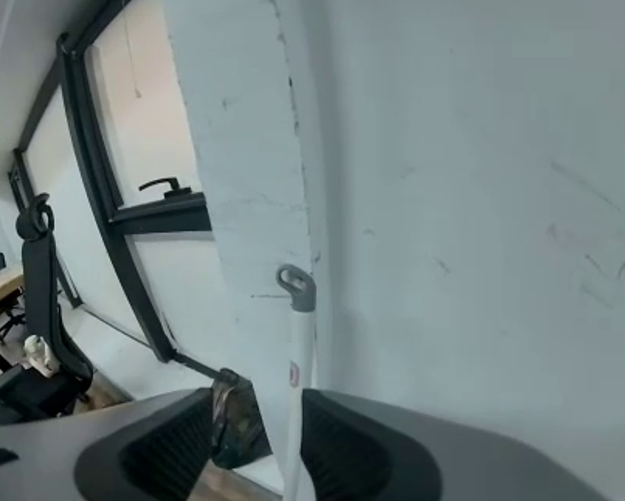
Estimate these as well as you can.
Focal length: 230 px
What depth would a depth sensor at the camera report for the point at 321,267? A rough figure will do. ~21 centimetres
What depth would a depth sensor at the camera report for the point at 65,269? A rough figure will do. ~151 centimetres
What depth would a depth sensor at the camera report for the point at 349,101? A rough figure will do. ~18 centimetres
